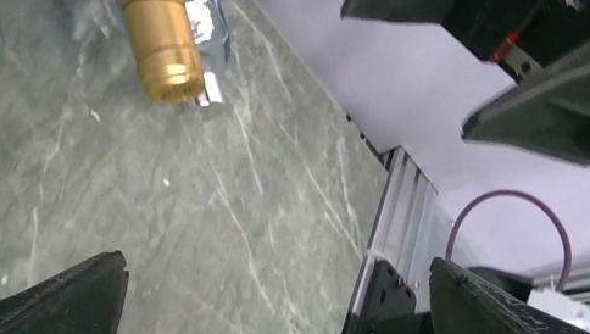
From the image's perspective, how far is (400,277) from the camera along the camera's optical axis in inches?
22.22

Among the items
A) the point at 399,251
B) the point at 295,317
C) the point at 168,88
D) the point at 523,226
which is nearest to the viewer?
the point at 168,88

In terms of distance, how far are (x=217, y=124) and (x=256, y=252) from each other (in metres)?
0.114

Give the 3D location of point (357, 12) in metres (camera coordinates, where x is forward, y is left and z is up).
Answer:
(0.265, -0.031, 0.075)

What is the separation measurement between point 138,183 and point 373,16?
0.652 ft

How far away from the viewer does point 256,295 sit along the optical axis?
1.356ft

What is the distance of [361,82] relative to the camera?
654mm

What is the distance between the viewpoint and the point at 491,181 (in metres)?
0.694

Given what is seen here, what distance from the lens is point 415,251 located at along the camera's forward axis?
0.619 metres

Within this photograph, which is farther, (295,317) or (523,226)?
(523,226)

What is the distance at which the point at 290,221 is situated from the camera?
0.477 m

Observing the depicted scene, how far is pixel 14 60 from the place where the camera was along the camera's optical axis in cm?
33.6

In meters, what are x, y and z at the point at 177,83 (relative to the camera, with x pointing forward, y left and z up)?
(0.230, 0.051, 0.036)

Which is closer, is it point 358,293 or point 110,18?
point 110,18

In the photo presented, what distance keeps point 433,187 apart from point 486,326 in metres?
0.638

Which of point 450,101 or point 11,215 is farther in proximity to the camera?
point 450,101

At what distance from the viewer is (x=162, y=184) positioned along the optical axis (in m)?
0.386

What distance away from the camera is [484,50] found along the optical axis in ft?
0.957

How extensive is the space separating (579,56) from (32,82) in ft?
1.013

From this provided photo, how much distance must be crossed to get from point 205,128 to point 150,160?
0.223 feet

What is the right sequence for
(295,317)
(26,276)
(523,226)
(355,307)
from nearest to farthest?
1. (26,276)
2. (295,317)
3. (355,307)
4. (523,226)

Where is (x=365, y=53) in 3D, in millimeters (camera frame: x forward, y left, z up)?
(629, -82, 133)

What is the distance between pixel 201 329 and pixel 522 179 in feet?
1.616
